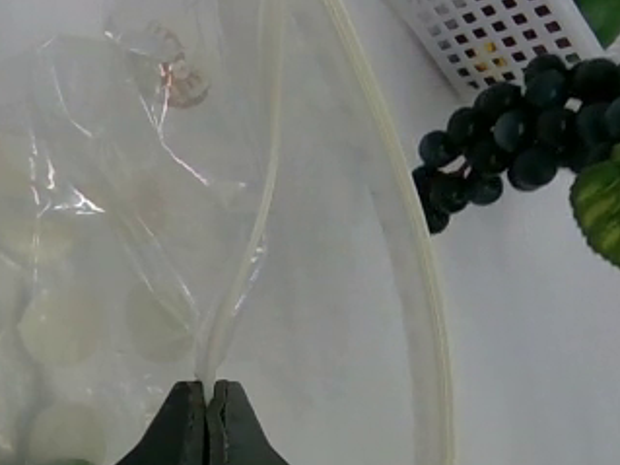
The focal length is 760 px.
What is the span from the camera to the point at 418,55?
0.486 metres

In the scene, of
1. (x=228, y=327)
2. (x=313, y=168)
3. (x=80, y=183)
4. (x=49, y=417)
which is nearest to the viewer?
(x=49, y=417)

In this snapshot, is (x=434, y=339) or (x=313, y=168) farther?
(x=434, y=339)

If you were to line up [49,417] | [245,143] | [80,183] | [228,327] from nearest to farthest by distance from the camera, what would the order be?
[49,417] → [80,183] → [228,327] → [245,143]

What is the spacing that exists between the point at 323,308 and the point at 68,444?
0.154m

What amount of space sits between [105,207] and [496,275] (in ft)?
0.907

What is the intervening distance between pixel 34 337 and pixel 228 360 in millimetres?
93

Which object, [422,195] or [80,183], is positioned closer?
[80,183]

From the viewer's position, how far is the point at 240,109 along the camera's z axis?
1.214 ft

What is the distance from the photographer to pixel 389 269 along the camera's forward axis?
424mm

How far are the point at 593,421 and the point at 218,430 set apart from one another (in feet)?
1.588

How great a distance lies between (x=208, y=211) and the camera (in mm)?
343

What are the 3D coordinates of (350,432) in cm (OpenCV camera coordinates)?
(2.0, 10.1, 38.1)

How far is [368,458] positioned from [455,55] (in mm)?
240

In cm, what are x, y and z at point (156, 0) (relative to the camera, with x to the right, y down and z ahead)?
(-7.0, -10.5, 35.0)

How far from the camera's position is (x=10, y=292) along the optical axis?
0.895 feet

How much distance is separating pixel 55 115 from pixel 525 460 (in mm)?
347

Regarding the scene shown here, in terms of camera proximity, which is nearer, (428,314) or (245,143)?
(245,143)

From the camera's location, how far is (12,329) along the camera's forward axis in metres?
0.270

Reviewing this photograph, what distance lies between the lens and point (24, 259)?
0.917 ft

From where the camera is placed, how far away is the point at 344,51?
43.3 cm

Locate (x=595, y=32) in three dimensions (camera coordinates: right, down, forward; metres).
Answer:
(0.181, -0.127, 0.530)

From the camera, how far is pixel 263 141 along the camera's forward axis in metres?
0.377
